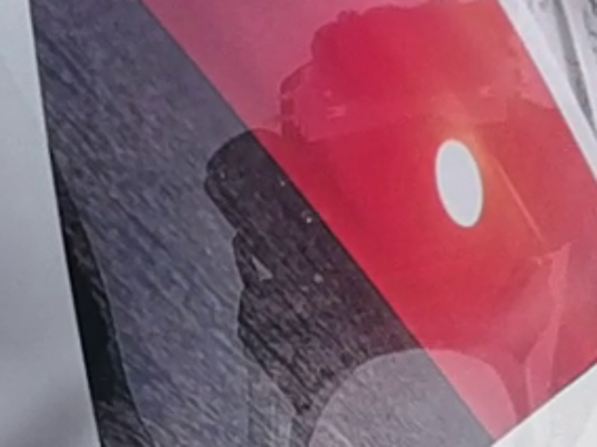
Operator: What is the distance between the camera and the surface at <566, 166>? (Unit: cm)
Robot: 27.3 cm
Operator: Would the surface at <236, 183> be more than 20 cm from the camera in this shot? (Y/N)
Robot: N
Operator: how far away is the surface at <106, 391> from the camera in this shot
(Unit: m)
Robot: 0.116 m
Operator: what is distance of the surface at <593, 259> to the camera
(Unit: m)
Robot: 0.286 m
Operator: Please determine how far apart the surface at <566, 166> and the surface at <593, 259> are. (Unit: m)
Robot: 0.043 m
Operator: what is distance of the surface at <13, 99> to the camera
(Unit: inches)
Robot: 4.3 in
